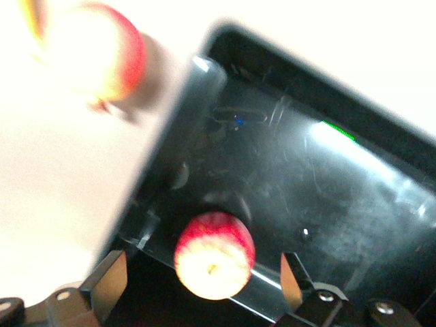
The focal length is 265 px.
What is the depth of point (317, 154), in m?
0.257
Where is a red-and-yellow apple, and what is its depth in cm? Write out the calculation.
Location: (214, 256)
Endpoints: (176, 243), (252, 268)
Apparent size = sqrt((252 - 176)**2 + (268 - 243)**2) = 80 px
Physical size ~ 6.8 cm
Distance from the camera = focal length * physical size / apparent size = 265 * 6.8 / 80 = 22.5 cm
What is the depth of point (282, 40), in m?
0.241
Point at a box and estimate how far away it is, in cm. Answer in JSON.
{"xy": [327, 177], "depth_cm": 26.0}
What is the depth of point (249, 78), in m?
0.248
